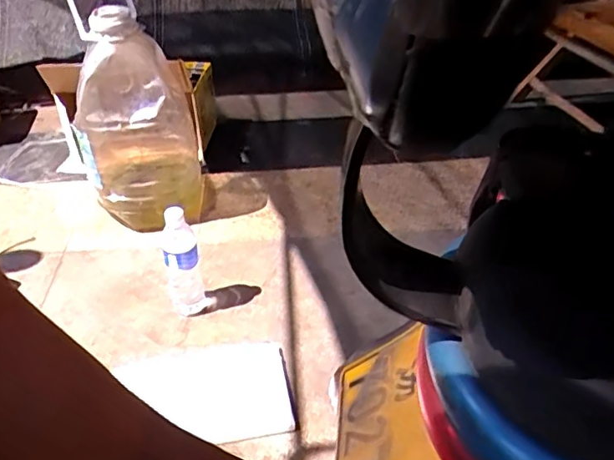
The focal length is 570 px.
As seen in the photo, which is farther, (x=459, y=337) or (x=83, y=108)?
(x=83, y=108)

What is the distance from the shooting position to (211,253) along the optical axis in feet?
3.968

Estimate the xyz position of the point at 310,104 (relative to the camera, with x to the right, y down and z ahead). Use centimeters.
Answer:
(1.0, -40.9, 186.4)

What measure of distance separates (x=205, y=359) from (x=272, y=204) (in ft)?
1.539

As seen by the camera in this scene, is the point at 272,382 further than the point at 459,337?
Yes

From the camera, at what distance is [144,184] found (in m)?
1.253

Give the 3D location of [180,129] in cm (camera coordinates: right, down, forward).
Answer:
(-30.5, -24.2, 136.5)

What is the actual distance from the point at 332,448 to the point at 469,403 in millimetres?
660

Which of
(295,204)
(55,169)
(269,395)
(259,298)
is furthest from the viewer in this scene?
(55,169)

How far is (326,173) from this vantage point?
142.9 cm

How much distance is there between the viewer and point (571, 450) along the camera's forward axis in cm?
21.4

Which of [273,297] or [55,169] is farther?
[55,169]

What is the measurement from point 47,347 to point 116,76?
3.087 feet

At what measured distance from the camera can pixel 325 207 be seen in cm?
132.4

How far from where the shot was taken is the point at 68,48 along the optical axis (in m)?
1.768

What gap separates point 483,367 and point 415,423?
0.149m

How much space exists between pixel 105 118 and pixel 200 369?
55.6cm

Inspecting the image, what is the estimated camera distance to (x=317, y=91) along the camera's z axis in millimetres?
1825

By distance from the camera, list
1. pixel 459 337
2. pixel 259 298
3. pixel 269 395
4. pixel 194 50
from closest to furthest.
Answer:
pixel 459 337 < pixel 269 395 < pixel 259 298 < pixel 194 50

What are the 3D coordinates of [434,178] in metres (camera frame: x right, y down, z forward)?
(0.331, -0.134, 1.493)

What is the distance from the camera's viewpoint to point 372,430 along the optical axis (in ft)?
1.318

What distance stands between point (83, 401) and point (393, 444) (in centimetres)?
19.8

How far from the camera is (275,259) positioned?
1219 millimetres
